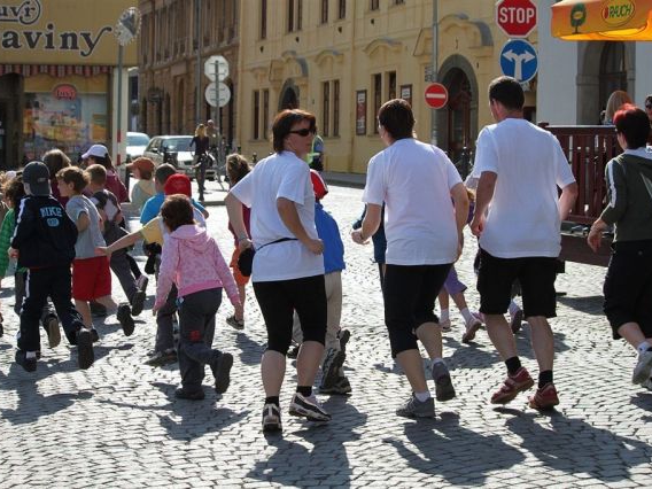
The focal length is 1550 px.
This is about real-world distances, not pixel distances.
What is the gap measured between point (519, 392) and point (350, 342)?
306 centimetres

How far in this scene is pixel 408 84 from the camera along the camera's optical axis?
1766 inches

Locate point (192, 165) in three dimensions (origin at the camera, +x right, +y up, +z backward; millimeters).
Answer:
(-3739, 2198, -43298)

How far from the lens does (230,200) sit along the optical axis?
8573mm

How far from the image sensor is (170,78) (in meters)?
73.2

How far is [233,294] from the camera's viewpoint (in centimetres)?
951

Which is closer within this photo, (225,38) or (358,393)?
(358,393)

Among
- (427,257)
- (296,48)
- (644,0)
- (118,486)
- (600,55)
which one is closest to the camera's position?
(118,486)

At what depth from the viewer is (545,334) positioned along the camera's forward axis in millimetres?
8557

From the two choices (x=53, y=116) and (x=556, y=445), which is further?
(x=53, y=116)

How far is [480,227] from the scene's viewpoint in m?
8.57

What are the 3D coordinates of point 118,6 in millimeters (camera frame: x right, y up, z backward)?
(-4118, 4734, -30784)

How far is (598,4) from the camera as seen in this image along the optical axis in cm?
1549

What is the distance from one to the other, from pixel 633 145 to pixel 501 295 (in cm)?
155

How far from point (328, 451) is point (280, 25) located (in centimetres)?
5038

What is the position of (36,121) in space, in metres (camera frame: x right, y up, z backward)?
(-5.74, 2.44, -30.68)

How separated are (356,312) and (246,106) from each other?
47.6 metres

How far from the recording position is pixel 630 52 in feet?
91.0

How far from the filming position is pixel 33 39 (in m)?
30.7

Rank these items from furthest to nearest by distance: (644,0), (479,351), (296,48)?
(296,48) > (644,0) > (479,351)

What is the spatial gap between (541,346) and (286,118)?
1.88m

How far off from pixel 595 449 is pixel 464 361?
3079 mm

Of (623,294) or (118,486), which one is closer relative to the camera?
(118,486)
